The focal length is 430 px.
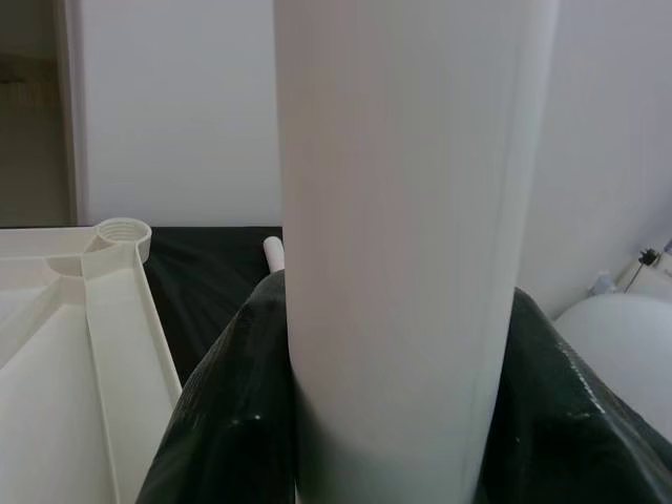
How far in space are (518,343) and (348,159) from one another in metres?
0.036

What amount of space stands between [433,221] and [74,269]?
1.689 ft

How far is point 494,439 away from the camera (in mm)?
62

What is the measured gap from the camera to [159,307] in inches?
18.46

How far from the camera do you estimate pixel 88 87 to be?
526 mm

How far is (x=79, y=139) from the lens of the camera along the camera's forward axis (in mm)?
557

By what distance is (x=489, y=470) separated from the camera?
0.206 feet

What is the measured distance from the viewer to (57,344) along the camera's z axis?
393mm

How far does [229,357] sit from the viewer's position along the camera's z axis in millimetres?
59

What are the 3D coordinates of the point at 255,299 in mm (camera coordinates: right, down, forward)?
(-15, 8, 73)

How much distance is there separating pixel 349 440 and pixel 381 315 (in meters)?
0.019

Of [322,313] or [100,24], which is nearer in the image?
[322,313]

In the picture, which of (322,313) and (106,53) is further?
(106,53)

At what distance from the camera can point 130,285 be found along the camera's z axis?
47.5 cm

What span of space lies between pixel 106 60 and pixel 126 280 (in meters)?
0.277

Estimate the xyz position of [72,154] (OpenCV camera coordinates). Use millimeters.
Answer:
(-369, -138, 576)

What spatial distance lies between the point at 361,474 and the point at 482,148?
4.8 cm

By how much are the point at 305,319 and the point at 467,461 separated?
3.2cm

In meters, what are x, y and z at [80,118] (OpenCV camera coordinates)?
(-0.340, -0.179, 0.545)

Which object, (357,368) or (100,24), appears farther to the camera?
(100,24)

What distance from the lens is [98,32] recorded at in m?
0.499
